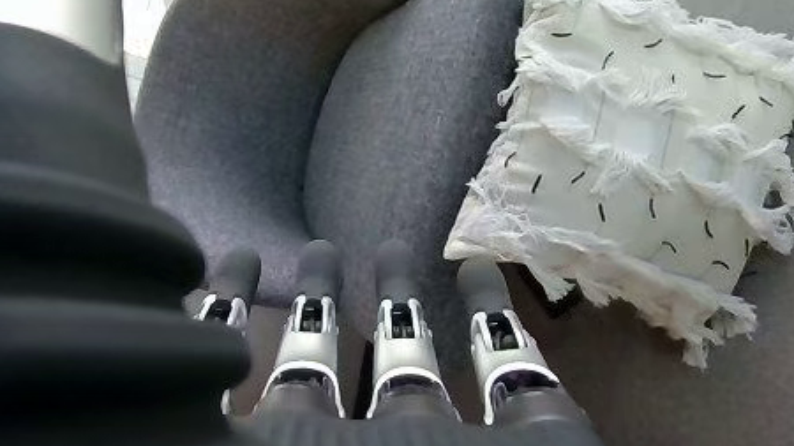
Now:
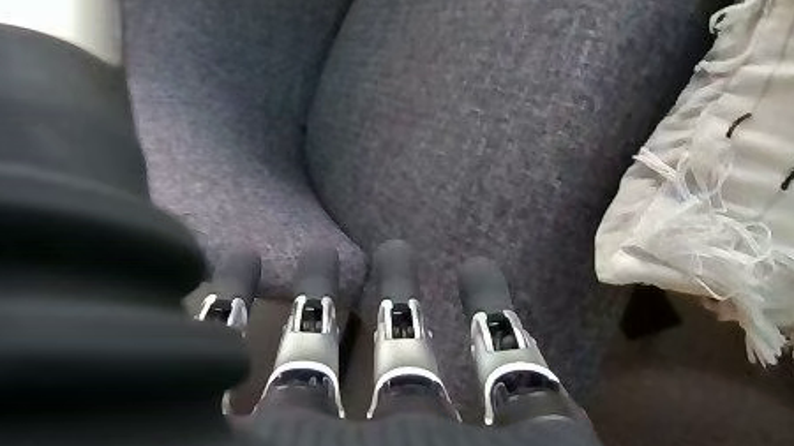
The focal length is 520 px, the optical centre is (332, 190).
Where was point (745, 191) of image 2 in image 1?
[516, 197]
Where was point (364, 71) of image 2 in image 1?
[333, 141]
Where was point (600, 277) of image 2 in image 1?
[445, 256]
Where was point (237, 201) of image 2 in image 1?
[248, 242]
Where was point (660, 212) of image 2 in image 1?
[474, 214]
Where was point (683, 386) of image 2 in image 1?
[589, 347]
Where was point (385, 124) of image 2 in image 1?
[344, 177]
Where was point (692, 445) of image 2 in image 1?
[597, 389]
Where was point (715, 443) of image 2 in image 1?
[611, 384]
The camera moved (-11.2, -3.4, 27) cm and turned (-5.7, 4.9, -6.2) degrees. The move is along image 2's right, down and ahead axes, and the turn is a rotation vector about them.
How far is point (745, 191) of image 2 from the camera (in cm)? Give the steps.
In image 1: (516, 197)
Lens distortion: small
Without the rotation = (516, 197) rotated by (5.7, -4.9, 6.2) degrees = (469, 163)
Disparity in x = 469 − 745 = -276 px
Pixels from centre = 469 − 332 = 137 px
Depth = (focal length × move right − pixels from centre × move ahead) / disparity = (520 × (-11.2) − 137 × 27) / (-276) = (-5824 − 3699) / (-276) = -9523 / (-276) = 34.5 cm
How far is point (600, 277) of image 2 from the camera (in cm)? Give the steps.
In image 1: (445, 256)
Lens distortion: small
Without the rotation = (445, 256) rotated by (5.7, -4.9, 6.2) degrees = (394, 213)
Disparity in x = 394 − 600 = -206 px
Pixels from centre = 394 − 332 = 62 px
Depth = (focal length × move right − pixels from centre × move ahead) / disparity = (520 × (-11.2) − 62 × 27) / (-206) = (-5824 − 1674) / (-206) = -7498 / (-206) = 36.4 cm
